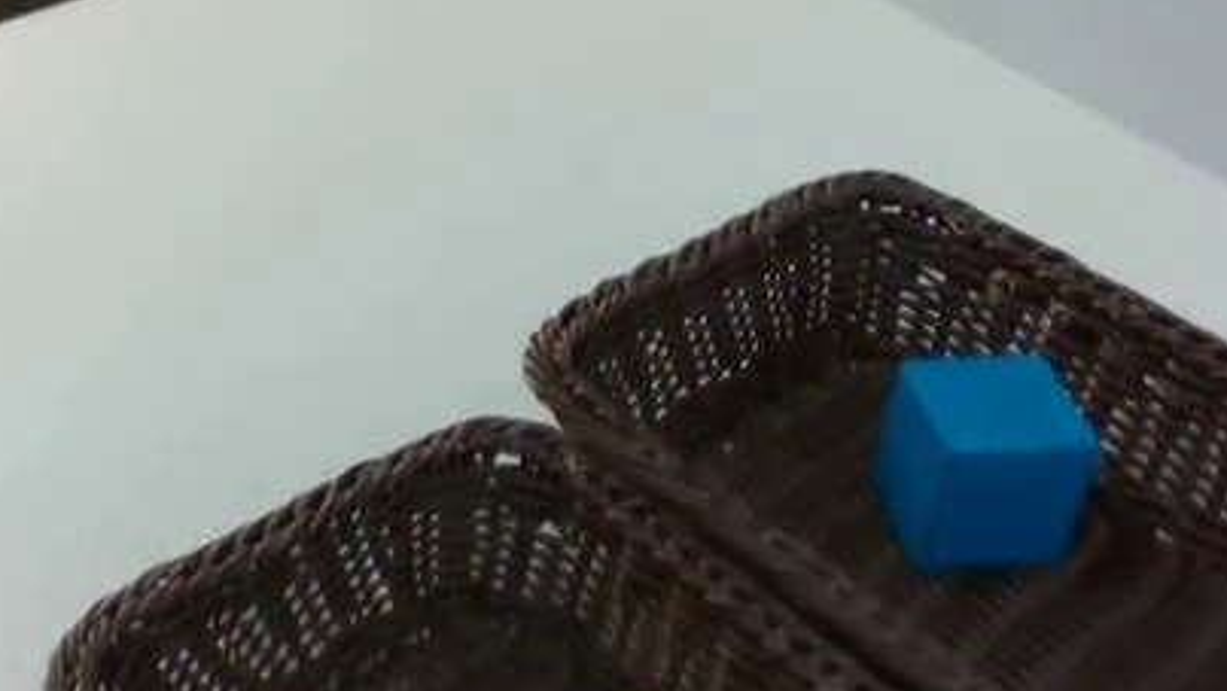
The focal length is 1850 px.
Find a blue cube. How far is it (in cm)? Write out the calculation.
Position in the image: (987, 455)
Endpoints: (878, 464), (1097, 464)
Size in the image = 1097 - 878 = 219 px
True size ≈ 7.1 cm
Distance = focal length * true size / size in the image = 1850 * 7.1 / 219 = 60.0 cm
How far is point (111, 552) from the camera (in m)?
0.649
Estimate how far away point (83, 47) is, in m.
0.903
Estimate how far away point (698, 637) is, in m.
0.558
